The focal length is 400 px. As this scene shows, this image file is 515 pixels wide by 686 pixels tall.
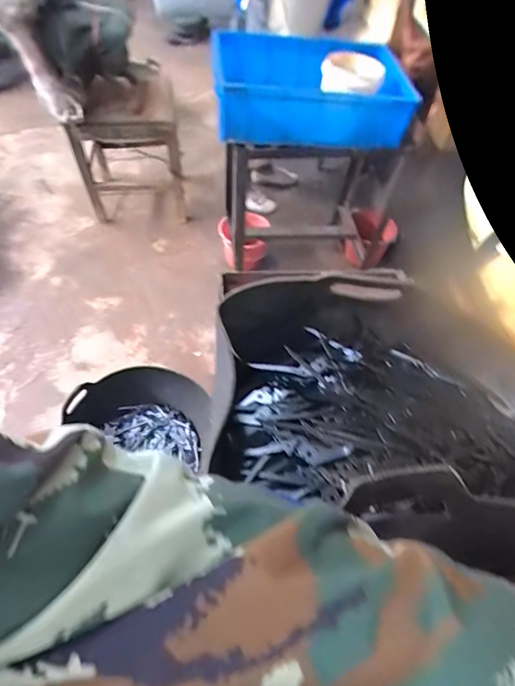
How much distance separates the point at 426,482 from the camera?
373 mm

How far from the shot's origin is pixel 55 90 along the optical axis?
140.0cm

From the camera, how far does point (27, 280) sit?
1.68m

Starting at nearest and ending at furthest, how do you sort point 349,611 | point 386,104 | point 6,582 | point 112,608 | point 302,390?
1. point 6,582
2. point 112,608
3. point 349,611
4. point 302,390
5. point 386,104

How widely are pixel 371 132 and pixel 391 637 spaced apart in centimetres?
115.0

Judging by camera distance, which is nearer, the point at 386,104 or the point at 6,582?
the point at 6,582

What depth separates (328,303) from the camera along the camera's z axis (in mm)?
573

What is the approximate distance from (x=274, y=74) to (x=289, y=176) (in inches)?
41.09

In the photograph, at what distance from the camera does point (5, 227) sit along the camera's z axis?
5.992 ft

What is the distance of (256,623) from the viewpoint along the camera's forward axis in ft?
0.52

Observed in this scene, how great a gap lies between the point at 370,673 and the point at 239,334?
1.418 ft

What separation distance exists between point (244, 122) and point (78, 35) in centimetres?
65.2

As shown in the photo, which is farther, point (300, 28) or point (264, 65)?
point (300, 28)

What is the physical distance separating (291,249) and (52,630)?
163.8 centimetres

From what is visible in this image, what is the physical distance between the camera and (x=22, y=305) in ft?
5.25

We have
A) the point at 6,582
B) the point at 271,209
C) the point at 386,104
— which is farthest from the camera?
the point at 271,209

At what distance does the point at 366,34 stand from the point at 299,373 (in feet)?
4.90

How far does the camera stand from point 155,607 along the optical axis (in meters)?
0.15

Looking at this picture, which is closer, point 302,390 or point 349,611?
point 349,611

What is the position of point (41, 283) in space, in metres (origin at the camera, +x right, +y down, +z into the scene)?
(-0.879, -0.242, 1.637)

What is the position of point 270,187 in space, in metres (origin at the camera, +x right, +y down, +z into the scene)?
(0.069, -0.832, 2.149)

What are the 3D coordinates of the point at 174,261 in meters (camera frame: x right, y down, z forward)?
(-0.368, -0.363, 1.789)

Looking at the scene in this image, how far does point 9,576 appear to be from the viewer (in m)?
0.12
